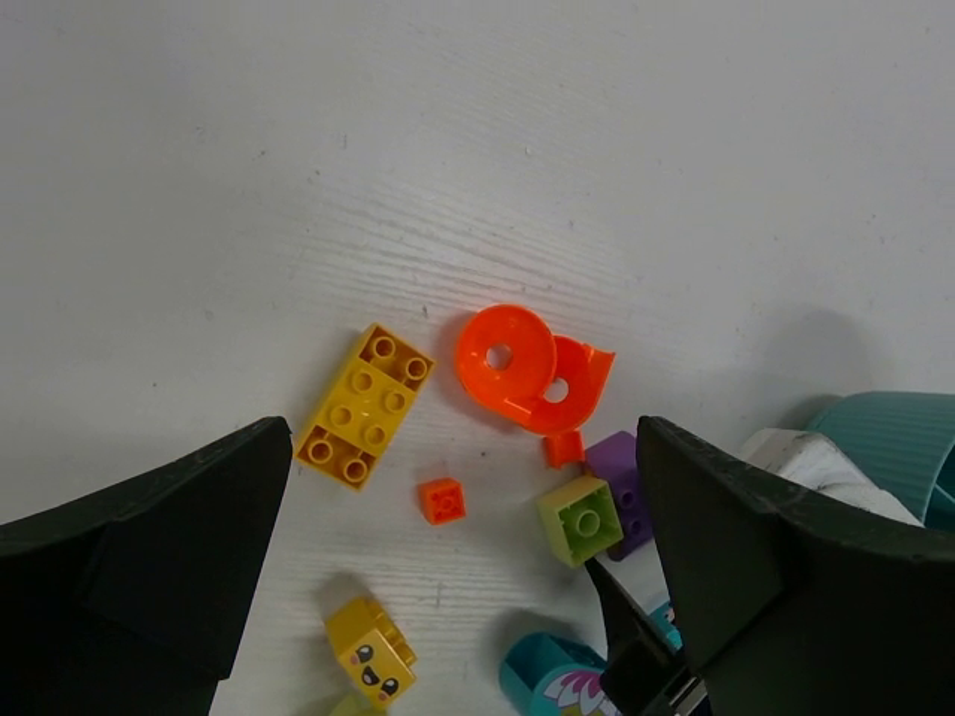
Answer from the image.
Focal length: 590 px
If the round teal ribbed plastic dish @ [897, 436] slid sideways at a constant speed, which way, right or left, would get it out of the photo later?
left
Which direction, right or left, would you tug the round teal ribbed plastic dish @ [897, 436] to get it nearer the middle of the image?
left
